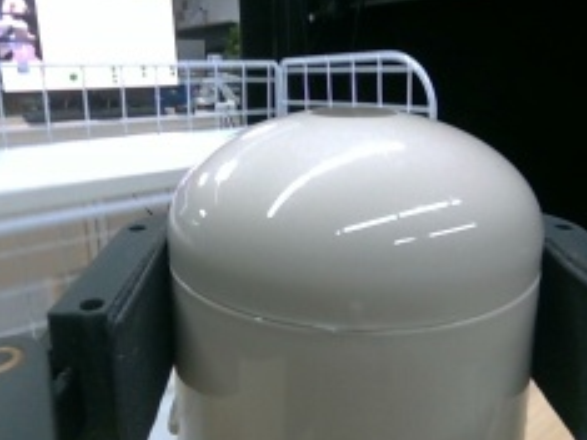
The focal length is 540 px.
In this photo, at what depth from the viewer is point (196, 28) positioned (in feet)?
18.547

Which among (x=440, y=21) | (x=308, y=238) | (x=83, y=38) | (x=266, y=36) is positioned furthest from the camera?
(x=83, y=38)

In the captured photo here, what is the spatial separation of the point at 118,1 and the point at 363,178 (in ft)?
6.467

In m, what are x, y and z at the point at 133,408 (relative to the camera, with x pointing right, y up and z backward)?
(-0.023, -0.027, -0.079)

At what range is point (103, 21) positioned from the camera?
1.798 metres

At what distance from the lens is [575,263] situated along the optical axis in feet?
0.274

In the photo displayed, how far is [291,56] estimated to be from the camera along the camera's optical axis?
1395mm

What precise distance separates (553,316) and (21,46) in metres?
1.945

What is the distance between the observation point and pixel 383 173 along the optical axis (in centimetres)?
7.5

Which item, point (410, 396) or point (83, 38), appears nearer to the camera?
point (410, 396)

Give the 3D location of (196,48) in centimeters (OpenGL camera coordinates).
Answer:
(-102.0, 179.7, -566.5)

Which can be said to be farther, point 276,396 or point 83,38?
point 83,38

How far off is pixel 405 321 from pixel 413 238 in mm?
11

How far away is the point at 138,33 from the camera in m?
1.848

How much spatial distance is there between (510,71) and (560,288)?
1128 mm

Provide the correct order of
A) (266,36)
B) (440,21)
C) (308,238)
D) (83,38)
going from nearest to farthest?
(308,238) → (440,21) → (266,36) → (83,38)

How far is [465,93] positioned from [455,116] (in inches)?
2.15

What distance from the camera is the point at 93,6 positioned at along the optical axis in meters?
1.777

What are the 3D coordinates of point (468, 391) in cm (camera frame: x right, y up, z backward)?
(2.4, -2.4, -7.5)

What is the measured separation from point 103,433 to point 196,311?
21mm

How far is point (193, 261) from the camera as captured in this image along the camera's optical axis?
3.10 inches

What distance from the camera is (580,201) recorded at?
1.040 metres
